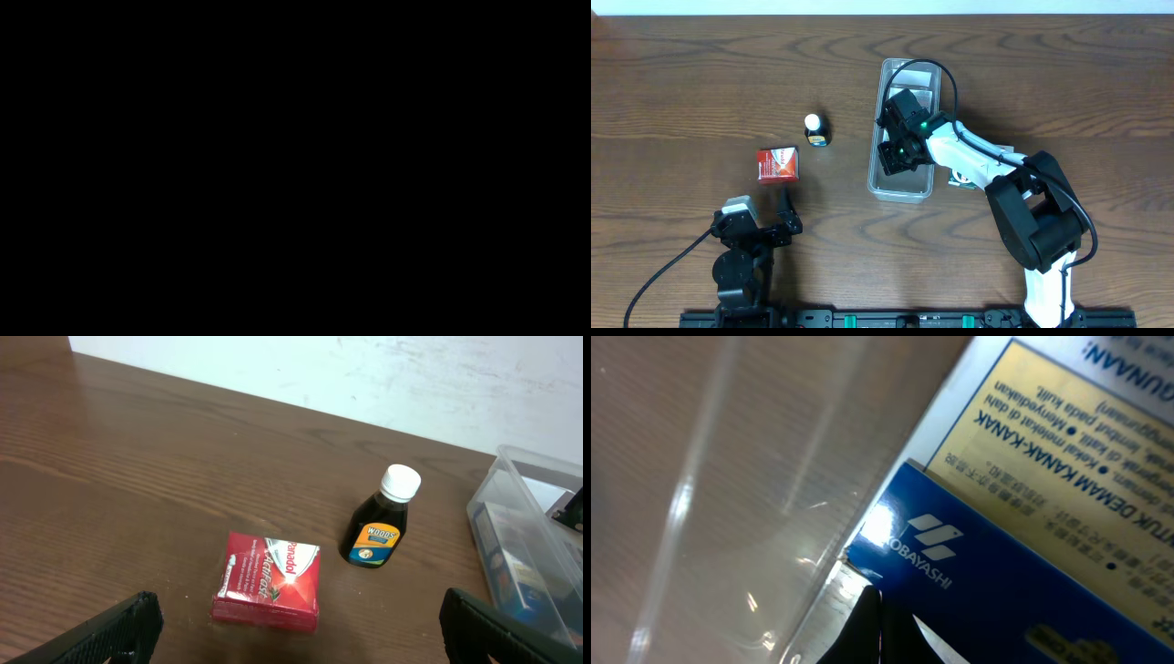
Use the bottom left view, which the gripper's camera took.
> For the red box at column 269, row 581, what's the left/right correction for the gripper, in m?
left: 0.019 m
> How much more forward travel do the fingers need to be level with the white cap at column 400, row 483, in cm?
16.0 cm
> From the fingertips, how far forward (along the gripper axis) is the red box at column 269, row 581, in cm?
11.5 cm
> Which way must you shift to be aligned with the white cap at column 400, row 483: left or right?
right
